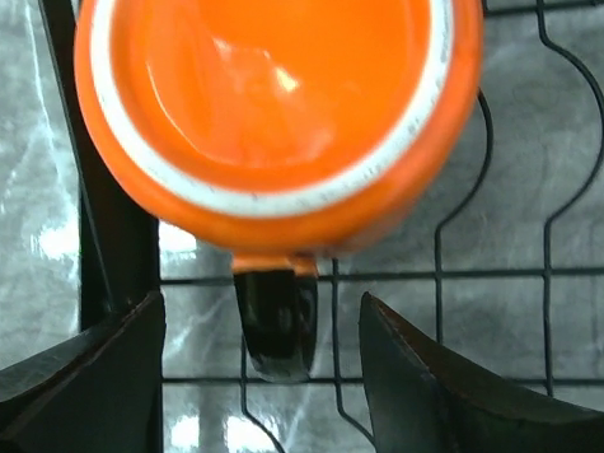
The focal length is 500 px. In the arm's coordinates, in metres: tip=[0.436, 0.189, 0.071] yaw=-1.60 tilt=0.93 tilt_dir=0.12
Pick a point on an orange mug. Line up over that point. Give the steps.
Orange mug: pixel (276, 93)
Going straight down, the gripper lands at: (292, 297)
Gap right in the picture ≈ 0.016 m (measured parallel to the ground, though from here the point appears left of the landing spot)
Gap up in the picture ≈ 0.046 m
Picture right, in the arm's axes = (cos(yaw), sin(yaw)) = (cos(-1.60), sin(-1.60)) = (-0.029, -1.000)
Picture up, in the arm's axes = (-sin(yaw), cos(yaw)) = (1.000, -0.029)
Move = gap right × picture right + gap up × picture up = 0.016 × (-0.029, -1.000) + 0.046 × (1.000, -0.029) = (0.046, -0.017) m
Goal = tip + move = (0.436, 0.189) + (0.046, -0.017) = (0.482, 0.172) m
Length of the move = √(0.046² + (-0.017)²) = 0.049 m
Lined up before moving (within 0.02 m)? 0.049 ≥ 0.02, so no
